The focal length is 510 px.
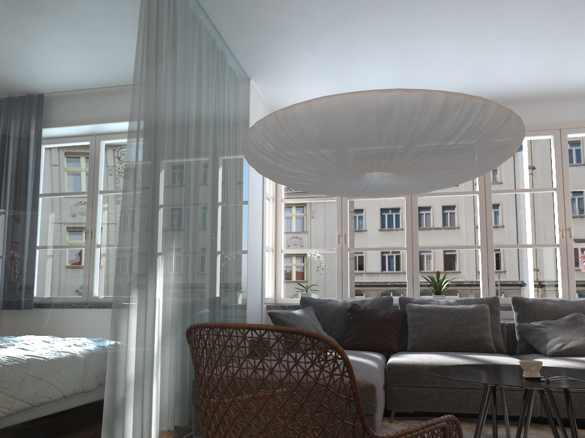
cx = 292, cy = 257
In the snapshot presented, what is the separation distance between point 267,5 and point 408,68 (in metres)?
1.44

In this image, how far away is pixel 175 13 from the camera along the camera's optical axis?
2.98m

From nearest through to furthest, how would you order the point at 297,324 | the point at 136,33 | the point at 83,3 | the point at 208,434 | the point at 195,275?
the point at 208,434
the point at 83,3
the point at 136,33
the point at 195,275
the point at 297,324

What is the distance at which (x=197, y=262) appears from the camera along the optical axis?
325 centimetres

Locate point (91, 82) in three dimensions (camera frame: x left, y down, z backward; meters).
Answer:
(0.86, -0.74, -2.15)

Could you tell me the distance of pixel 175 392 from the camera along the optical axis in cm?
290

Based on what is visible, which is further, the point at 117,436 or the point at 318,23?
the point at 318,23

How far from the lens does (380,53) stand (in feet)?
13.2

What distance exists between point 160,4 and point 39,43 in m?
1.15

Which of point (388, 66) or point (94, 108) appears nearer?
point (94, 108)

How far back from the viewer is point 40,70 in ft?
6.08

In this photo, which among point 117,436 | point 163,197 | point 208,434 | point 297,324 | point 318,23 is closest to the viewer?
point 208,434

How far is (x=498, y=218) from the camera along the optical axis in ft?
180

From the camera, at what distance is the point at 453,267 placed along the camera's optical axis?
56776 mm

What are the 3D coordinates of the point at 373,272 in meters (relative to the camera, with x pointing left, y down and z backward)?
(-9.78, 1.94, -61.13)

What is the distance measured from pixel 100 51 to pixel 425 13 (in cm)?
229

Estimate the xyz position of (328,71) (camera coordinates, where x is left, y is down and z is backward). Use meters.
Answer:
(-0.30, -1.58, -4.31)

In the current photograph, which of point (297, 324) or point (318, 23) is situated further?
point (297, 324)

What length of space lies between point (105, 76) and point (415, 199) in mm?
3409

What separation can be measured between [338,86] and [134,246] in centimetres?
286

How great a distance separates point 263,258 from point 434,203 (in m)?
56.6

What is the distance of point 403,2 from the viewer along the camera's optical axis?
3.34 meters

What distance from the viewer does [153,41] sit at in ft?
8.91
